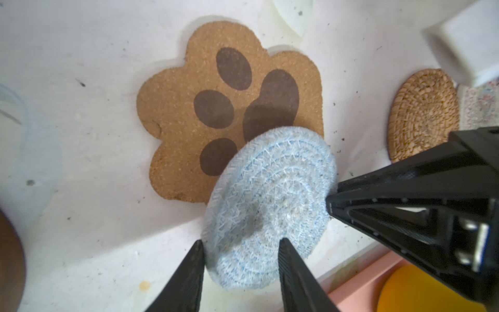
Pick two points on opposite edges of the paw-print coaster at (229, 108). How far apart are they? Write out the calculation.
Real span ≈ 10.8 cm
Edges: (159, 139), (305, 56)
Span in the image = √((305 − 159)² + (139 − 56)²) = 168 px
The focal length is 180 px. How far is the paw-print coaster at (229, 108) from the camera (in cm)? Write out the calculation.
Depth = focal length × real span / span in the image = 180 × 10.8 / 168 = 11.6 cm
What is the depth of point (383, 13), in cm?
14.9
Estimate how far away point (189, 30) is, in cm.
10.1
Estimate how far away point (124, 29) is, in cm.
9.1
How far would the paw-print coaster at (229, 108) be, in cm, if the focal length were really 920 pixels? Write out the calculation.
Depth = focal length × real span / span in the image = 920 × 10.8 / 168 = 59.1 cm
